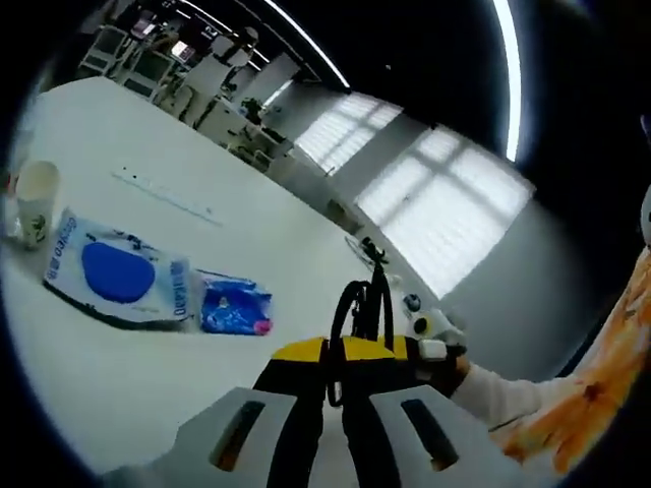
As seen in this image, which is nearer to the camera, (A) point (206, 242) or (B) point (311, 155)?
(A) point (206, 242)

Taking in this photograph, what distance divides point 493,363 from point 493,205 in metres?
1.704

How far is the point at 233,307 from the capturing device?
29.5 cm

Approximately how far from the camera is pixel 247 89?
13.563 ft

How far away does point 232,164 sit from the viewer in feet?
2.577

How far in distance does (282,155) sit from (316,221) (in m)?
2.154

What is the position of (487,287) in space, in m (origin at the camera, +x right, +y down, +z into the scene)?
(1.573, 0.448, 1.746)

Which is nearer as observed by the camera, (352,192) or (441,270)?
(441,270)

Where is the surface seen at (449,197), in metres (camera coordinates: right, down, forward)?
(1.374, -0.537, 2.249)

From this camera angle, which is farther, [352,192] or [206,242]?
[352,192]

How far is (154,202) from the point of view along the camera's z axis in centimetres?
29.3

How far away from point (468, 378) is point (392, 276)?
54.70 inches

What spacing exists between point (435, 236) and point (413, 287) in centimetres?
62.3

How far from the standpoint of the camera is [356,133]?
11.164ft

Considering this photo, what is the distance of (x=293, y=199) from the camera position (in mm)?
1142

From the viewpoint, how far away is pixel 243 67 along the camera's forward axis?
380.5 cm

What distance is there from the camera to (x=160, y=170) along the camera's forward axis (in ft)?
1.175

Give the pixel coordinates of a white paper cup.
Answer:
[37, 200]
